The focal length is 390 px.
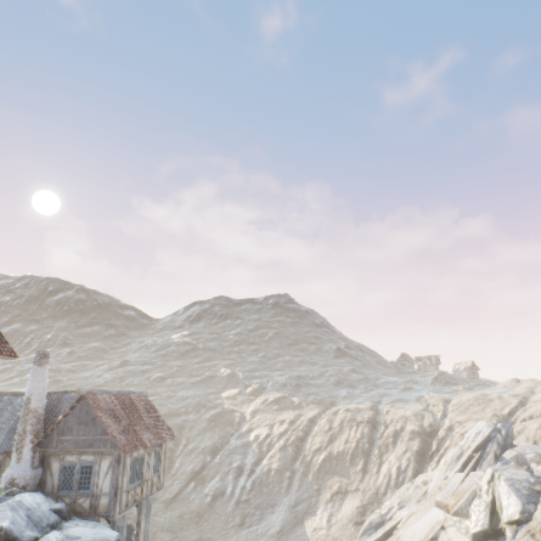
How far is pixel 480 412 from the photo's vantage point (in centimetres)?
4917

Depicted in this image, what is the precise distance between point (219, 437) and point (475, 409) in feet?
120

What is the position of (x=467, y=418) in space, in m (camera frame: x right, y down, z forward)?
(26.20, 19.80, 47.81)

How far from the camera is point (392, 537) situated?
30.4 metres

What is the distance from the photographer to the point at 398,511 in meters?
33.2

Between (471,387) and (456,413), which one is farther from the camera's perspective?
(471,387)

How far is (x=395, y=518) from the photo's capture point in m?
32.3

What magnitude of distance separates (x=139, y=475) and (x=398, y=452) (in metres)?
33.3

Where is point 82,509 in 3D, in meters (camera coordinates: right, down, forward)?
(-9.12, 11.82, 18.92)

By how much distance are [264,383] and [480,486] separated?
54.2 m

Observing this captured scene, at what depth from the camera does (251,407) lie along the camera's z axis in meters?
65.0

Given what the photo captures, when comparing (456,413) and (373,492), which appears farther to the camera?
(456,413)

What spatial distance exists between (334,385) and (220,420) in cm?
2740

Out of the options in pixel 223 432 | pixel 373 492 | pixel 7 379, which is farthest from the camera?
pixel 7 379

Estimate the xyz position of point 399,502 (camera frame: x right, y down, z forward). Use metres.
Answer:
(12.38, 22.30, 34.34)

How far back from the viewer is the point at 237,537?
35255mm

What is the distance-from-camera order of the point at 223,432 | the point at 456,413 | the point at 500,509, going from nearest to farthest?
the point at 500,509, the point at 456,413, the point at 223,432

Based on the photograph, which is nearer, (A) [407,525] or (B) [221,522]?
(A) [407,525]

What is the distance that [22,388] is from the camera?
239ft

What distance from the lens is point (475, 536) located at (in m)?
22.8

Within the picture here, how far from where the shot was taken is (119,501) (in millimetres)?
19082

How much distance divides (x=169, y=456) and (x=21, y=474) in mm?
33339

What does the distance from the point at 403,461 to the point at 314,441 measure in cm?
1263
